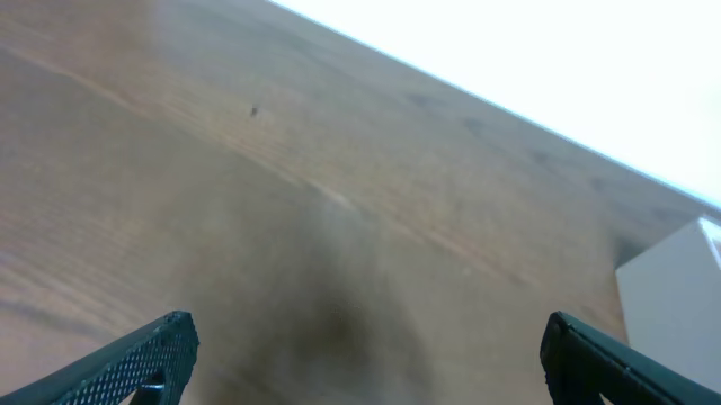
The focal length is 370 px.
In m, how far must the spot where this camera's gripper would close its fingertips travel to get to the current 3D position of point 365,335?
0.194

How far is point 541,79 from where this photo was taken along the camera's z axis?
0.545 m

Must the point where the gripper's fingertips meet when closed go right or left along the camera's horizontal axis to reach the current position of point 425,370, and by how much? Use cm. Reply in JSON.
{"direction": "right", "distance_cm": 4.7}

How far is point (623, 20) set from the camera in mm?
467

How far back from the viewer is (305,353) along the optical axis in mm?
256

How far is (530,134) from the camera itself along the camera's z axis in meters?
0.558

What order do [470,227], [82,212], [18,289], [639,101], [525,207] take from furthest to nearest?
[639,101] → [525,207] → [470,227] → [82,212] → [18,289]

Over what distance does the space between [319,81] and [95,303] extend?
0.353 m

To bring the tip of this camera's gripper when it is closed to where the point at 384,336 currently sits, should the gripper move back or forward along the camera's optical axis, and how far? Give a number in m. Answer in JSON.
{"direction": "forward", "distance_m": 0.186}

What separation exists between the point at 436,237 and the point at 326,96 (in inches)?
9.14

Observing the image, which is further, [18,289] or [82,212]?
[82,212]

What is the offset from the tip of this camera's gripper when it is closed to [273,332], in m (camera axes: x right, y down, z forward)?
(-0.063, 0.058, 0.163)

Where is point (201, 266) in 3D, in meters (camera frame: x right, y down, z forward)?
(-0.122, 0.047, 0.273)

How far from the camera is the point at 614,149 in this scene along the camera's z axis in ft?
1.909

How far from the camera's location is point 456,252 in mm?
361

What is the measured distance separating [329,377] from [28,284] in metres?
0.204

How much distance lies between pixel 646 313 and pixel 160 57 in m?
0.578

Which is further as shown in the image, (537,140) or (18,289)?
(537,140)

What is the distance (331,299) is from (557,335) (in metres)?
0.212

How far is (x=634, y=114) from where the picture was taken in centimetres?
53.7

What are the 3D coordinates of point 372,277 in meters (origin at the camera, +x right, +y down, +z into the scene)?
(0.007, 0.063, 0.312)

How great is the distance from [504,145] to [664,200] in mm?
275

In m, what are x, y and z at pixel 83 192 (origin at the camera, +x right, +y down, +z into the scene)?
(-0.219, -0.008, 0.283)

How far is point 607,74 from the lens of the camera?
51.3 cm

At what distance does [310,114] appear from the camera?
1.416 feet

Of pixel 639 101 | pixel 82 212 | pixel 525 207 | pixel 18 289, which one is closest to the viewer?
pixel 18 289
